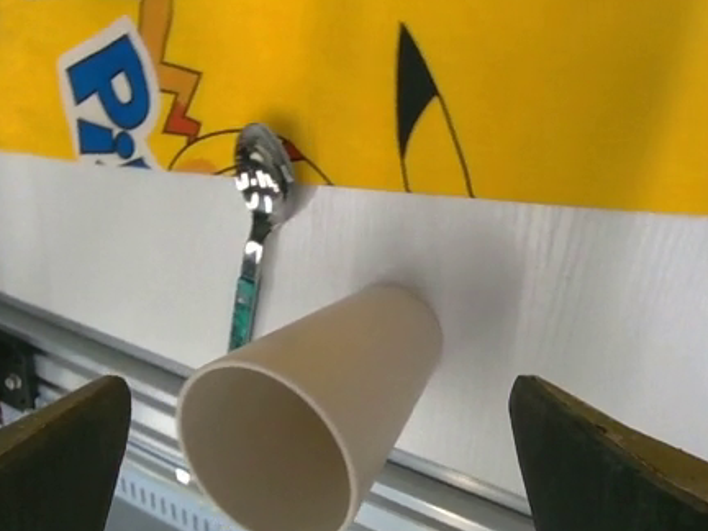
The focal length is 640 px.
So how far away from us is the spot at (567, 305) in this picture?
30.5 cm
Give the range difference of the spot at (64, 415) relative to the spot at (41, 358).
-41.6 cm
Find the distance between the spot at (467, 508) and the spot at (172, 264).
23.9 cm
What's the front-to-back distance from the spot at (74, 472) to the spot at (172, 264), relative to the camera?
30.6 cm
